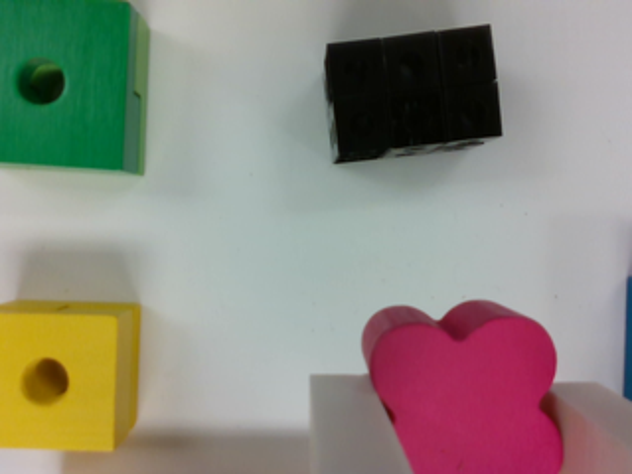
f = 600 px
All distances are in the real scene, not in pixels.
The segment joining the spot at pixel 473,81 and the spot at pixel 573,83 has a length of 6.3 cm.
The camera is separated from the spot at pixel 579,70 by 24.9 cm.
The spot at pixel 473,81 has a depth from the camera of 21.2 cm.
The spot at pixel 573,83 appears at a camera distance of 24.9 cm.
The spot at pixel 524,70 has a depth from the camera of 24.8 cm.
